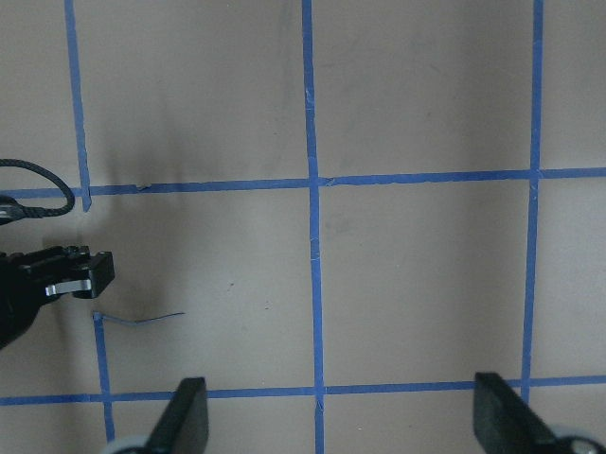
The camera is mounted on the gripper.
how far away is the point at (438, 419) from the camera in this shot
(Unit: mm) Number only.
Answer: 513
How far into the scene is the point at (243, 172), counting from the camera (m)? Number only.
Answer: 0.473
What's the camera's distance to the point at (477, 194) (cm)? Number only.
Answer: 47.7
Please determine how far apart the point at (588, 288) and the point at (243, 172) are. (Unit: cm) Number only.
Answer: 40.5
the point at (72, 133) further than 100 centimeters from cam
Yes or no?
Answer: No.
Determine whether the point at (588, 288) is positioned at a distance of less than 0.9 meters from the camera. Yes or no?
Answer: Yes.
